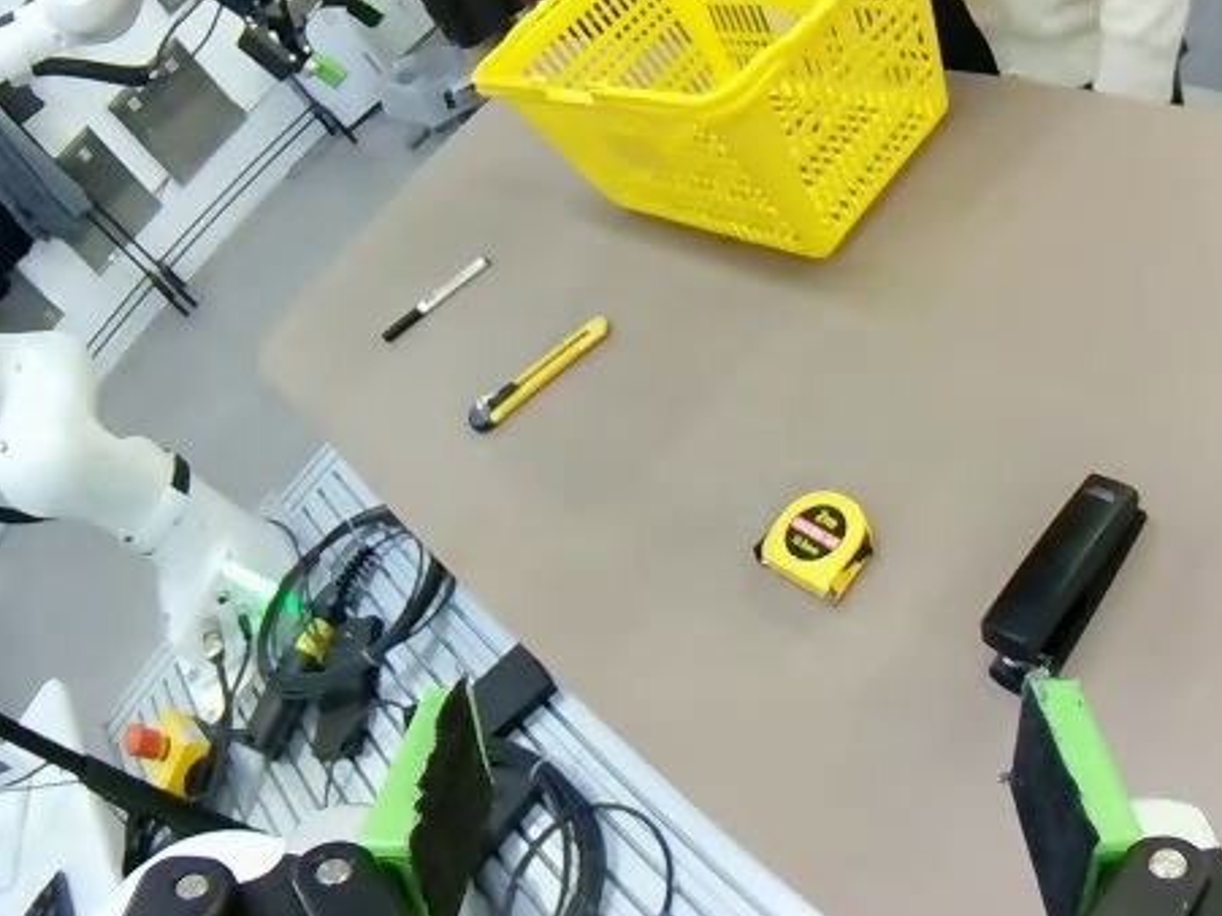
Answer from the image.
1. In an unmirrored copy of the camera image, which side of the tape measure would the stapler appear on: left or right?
right
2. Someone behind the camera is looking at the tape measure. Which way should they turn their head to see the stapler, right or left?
right
